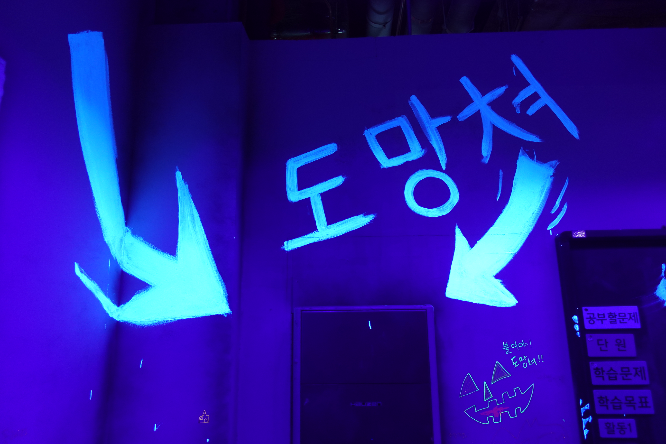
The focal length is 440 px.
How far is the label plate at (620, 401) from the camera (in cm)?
170.1
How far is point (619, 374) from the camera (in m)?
1.723
